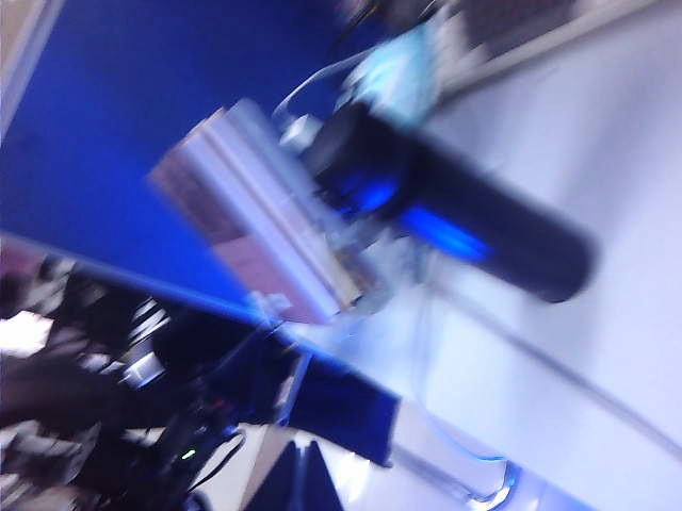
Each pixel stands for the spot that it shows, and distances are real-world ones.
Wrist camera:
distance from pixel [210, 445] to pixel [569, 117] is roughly 46.2cm
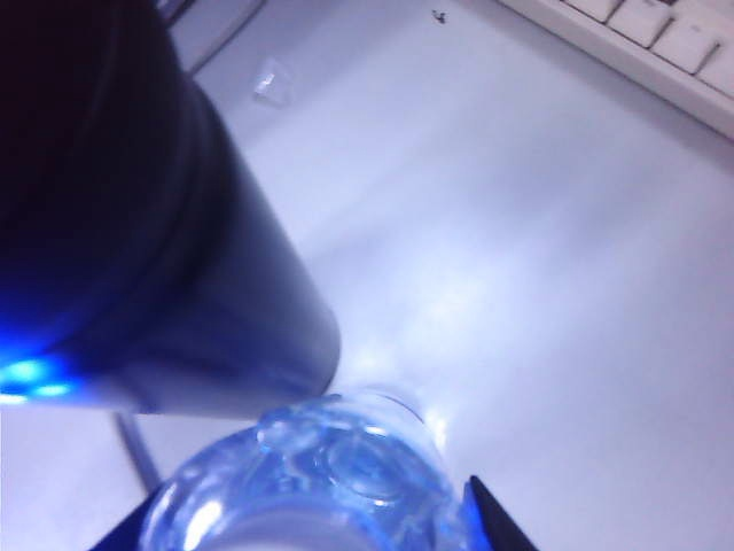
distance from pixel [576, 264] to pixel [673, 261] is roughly 4.5cm
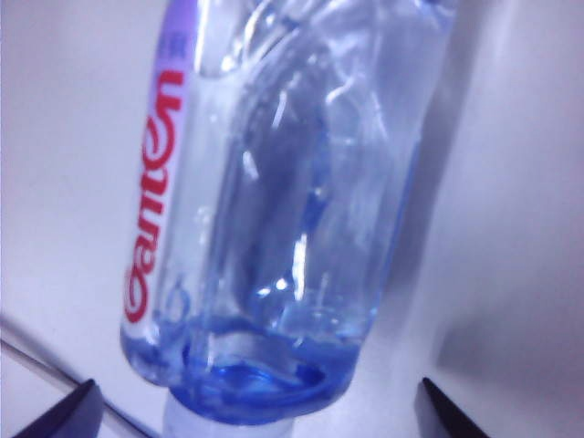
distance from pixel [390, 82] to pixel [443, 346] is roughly 7.2cm
